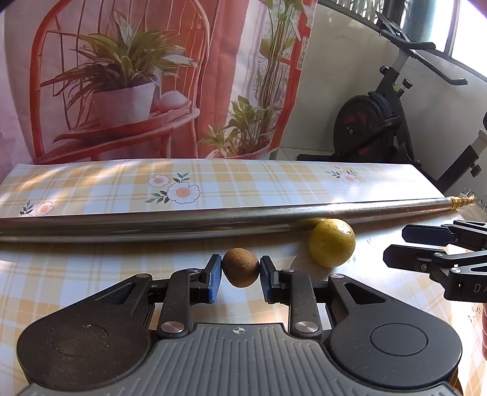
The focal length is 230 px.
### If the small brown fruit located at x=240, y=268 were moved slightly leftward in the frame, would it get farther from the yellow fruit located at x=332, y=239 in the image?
yes

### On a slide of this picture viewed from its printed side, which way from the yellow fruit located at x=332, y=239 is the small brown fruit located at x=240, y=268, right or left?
left

